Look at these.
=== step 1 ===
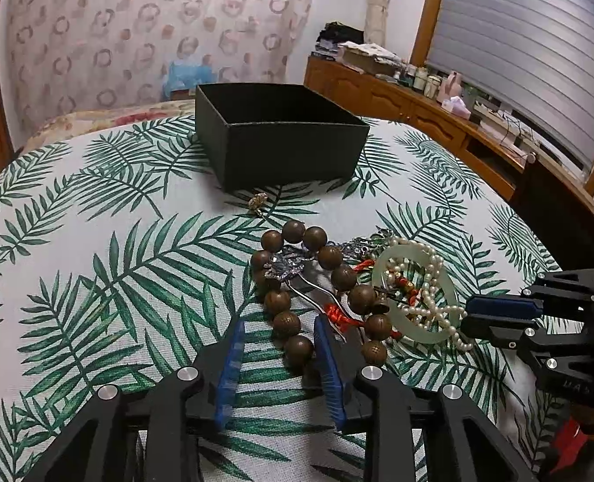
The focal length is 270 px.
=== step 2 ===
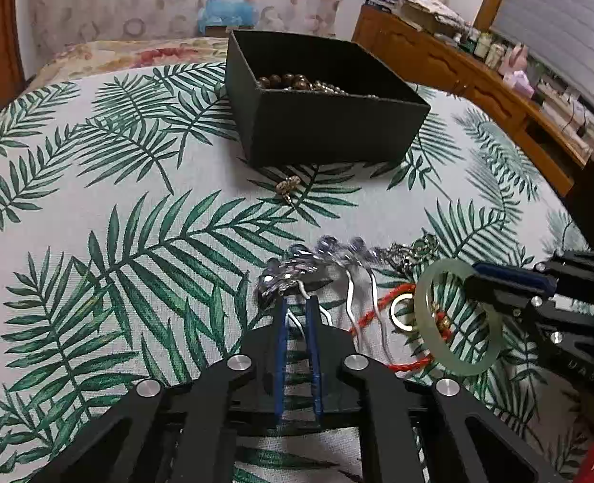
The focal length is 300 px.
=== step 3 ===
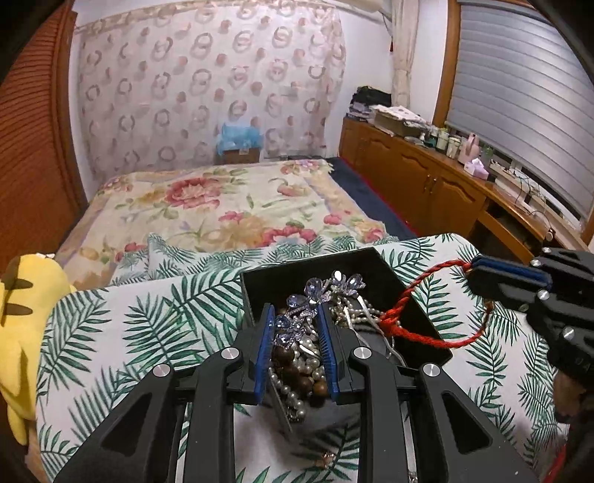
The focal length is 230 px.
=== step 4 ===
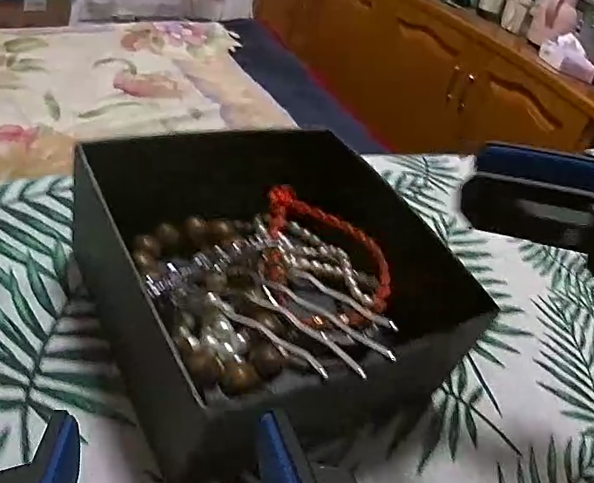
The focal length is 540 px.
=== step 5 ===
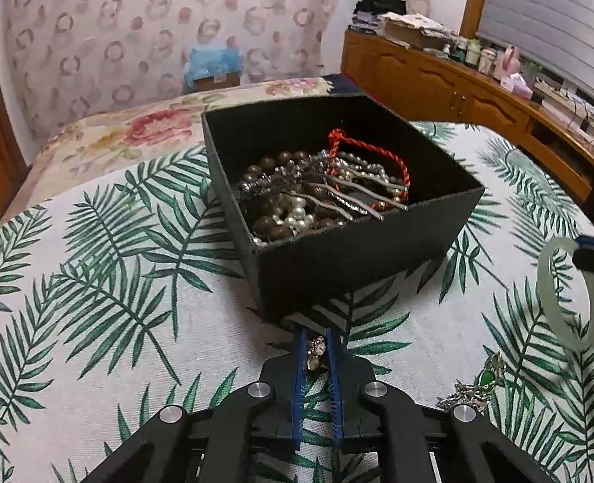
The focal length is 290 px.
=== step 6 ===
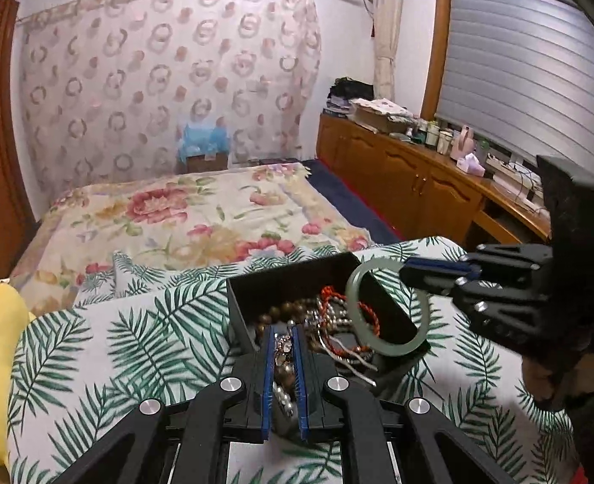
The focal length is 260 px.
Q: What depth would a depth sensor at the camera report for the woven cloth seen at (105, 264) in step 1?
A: About 13.5 centimeters
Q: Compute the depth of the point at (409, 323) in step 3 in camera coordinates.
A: About 17.4 centimeters
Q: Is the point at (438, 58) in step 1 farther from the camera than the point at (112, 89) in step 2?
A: Yep
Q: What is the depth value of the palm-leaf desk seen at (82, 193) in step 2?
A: About 14.6 centimeters
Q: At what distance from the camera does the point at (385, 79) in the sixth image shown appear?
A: About 173.1 centimeters
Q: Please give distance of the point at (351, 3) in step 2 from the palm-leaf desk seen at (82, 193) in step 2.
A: About 235.2 centimeters
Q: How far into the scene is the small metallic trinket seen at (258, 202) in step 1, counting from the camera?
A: About 19.1 centimeters
